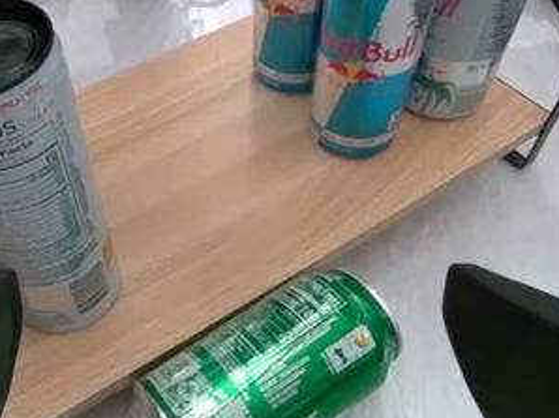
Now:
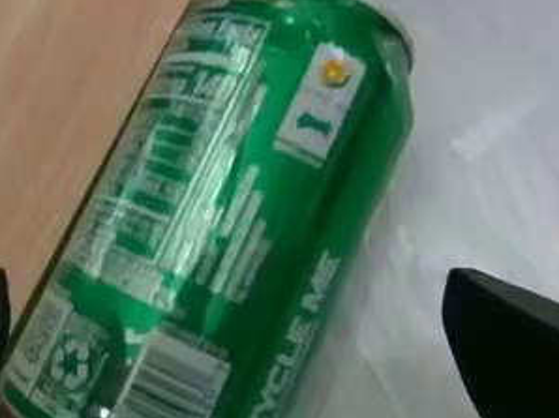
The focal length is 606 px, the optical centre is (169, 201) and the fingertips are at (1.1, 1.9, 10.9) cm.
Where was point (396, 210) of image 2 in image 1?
out of view
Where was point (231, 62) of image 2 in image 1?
[321, 308]
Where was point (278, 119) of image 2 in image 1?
[328, 344]
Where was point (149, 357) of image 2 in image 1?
[225, 407]
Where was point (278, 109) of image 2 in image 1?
[330, 340]
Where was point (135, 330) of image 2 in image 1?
[224, 392]
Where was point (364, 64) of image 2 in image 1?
[375, 344]
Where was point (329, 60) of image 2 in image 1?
[361, 333]
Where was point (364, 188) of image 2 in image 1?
[346, 396]
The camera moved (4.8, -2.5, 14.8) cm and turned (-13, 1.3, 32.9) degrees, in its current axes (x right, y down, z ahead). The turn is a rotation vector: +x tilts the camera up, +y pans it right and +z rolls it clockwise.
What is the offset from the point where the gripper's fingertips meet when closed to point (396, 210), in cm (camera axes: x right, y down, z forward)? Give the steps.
Match in image 1: out of view, so can't triangulate
Depth: about 17.4 cm
Right of the camera = (x - centre x) * depth / focal length = (396 - 169) * 17.4 / 606 = 6.5 cm
Down from the camera = (y - centre y) * depth / focal length = (210 - 201) * 17.4 / 606 = 0.3 cm
From the fingertips = (right, down, depth) - fingertips = (6.5, 0.3, 17.4) - (1.1, 1.9, 10.9) = (5.4, -1.6, 6.5) cm
Would closing now pinch that exact spot? no
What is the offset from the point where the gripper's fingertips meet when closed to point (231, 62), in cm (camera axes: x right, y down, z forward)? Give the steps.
Match in image 1: (321, 308)
Lens distortion: small
Without the rotation = (321, 308) rotated by (13, -1.3, -32.9) degrees = (303, 81)
Shift in x = 303 - 231 = 72 px
Pixels from centre = 303 - 169 = 134 px
Depth = (focal length * move right - pixels from centre * move ahead) / shift = (606 * 4.8 - 134 * 14.8) / 72 = (2908.8 - 1983.2) / 72 = 925.6 / 72 = 12.9 cm
Right of the camera = (x - centre x) * depth / focal length = (231 - 169) * 12.9 / 606 = 1.3 cm
Down from the camera = (y - centre y) * depth / focal length = (62 - 201) * 12.9 / 606 = -3.0 cm
From the fingertips = (right, down, depth) - fingertips = (1.3, -3.0, 12.9) - (1.1, 1.9, 10.9) = (0.2, -4.9, 2.0) cm
Would closing now pinch that exact spot? no
